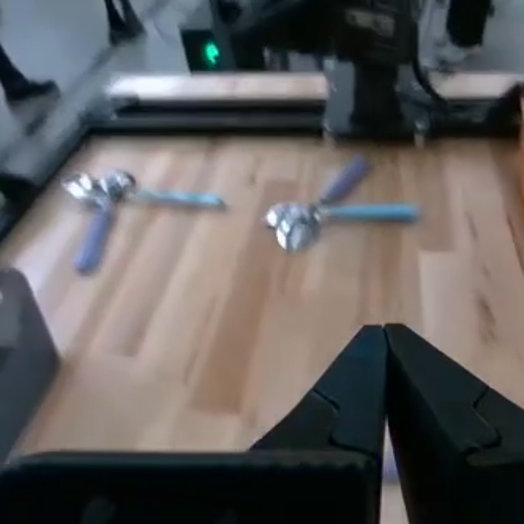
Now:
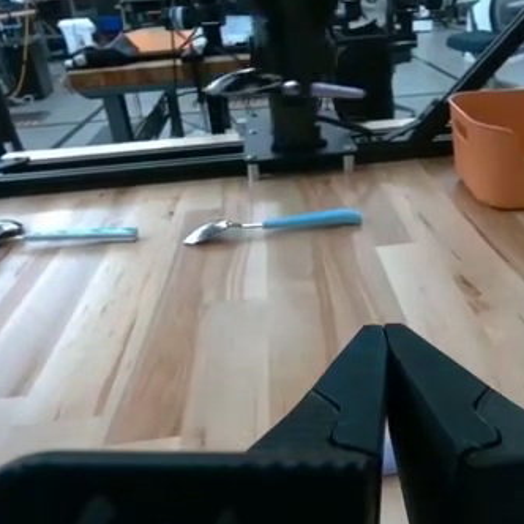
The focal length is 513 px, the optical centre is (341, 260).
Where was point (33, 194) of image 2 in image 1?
[141, 135]
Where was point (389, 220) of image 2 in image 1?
[440, 218]
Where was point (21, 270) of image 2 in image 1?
[133, 228]
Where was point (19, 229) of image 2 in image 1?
[132, 185]
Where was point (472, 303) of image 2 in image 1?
[483, 331]
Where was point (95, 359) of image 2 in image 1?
[185, 331]
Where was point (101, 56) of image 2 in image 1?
out of view
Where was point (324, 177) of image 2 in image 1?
[393, 152]
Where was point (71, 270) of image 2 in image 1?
[170, 235]
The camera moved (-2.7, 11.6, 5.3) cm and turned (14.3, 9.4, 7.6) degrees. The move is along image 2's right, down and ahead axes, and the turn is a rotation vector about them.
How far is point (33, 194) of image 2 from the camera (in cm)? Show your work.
Match in image 1: (141, 135)
Lens distortion: small
Without the rotation = (141, 135) rotated by (-14.3, -9.4, -7.6) degrees = (35, 295)
Disparity in y = 295 − 194 = 101 px
Pixels from centre = 295 − 260 = 35 px
Depth = (focal length × move down − pixels from centre × move ahead) / disparity = (513 × 11.6 − 35 × 5.3) / 101 = (5950.8 − 185.5) / 101 = 5765.3 / 101 = 57.1 cm
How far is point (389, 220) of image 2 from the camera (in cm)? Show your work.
Match in image 1: (440, 218)
Lens distortion: small
Without the rotation = (440, 218) rotated by (-14.3, -9.4, -7.6) degrees = (357, 339)
Disparity in y = 339 − 220 = 119 px
Pixels from centre = 339 − 260 = 79 px
Depth = (focal length × move down − pixels from centre × move ahead) / disparity = (513 × 11.6 − 79 × 5.3) / 119 = (5950.8 − 418.7) / 119 = 5532.1 / 119 = 46.5 cm
